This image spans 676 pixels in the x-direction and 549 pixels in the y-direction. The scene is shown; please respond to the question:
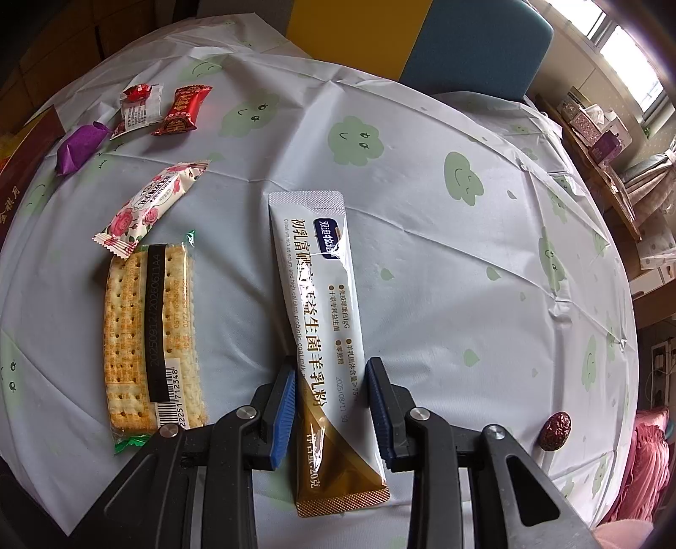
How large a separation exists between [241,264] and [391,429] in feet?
0.337

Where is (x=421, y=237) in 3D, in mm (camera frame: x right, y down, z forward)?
(57, -36, 157)

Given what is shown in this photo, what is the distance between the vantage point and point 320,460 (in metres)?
0.098

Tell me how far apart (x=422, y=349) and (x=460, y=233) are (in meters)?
0.091

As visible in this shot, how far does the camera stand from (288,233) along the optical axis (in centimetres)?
13.1

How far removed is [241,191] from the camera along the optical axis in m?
0.141

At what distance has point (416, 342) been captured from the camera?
13.3 centimetres

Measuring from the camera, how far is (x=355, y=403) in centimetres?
10.8

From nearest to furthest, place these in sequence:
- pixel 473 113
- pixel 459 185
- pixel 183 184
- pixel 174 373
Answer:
1. pixel 174 373
2. pixel 183 184
3. pixel 459 185
4. pixel 473 113

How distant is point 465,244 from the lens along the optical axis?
16.4cm

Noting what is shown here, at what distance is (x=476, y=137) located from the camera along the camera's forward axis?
8.80 inches

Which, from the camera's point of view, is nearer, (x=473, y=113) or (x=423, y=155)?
(x=423, y=155)

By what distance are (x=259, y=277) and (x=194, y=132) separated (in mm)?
138

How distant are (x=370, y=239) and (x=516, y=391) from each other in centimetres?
14.4

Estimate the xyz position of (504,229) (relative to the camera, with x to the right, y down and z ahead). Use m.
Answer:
(0.146, -0.055, 0.180)

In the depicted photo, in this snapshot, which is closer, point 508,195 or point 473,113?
point 508,195

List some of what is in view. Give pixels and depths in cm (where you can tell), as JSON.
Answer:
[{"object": "purple candy", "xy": [80, 145]}, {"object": "cloud-print tablecloth", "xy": [443, 262], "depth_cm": 15.5}, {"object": "cracker packet", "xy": [152, 333], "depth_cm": 9.2}, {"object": "red date", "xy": [557, 428]}, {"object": "rose-print bar", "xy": [150, 206], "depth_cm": 10.7}]

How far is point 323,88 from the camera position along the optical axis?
0.193 meters
